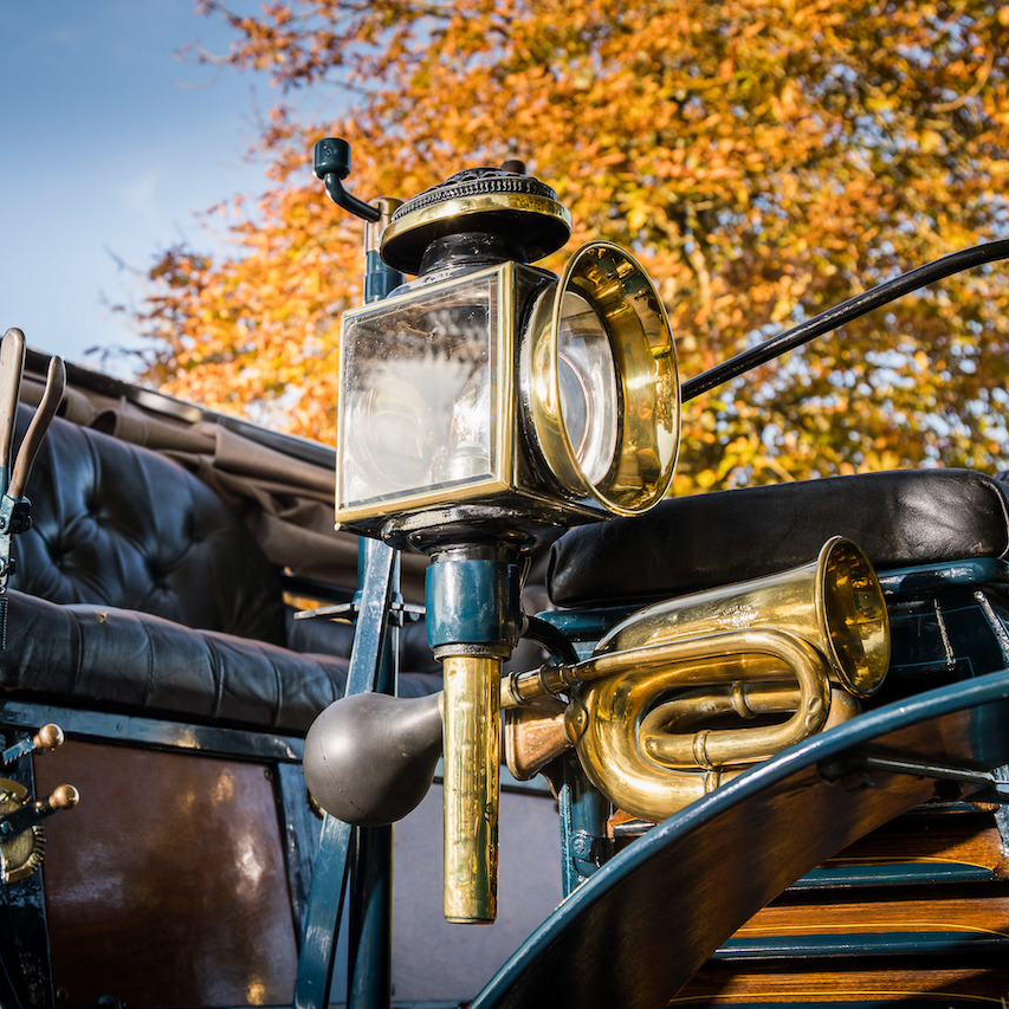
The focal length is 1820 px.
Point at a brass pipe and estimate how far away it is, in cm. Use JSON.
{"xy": [470, 788], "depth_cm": 109.1}
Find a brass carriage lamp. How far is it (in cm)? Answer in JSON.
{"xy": [495, 441], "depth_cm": 108.0}
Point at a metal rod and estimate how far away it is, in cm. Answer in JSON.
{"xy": [331, 826], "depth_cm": 133.6}
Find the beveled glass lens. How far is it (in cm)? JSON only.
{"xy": [419, 393], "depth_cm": 113.6}
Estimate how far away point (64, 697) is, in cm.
164.8
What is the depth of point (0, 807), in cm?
151.5
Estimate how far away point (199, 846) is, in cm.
174.2
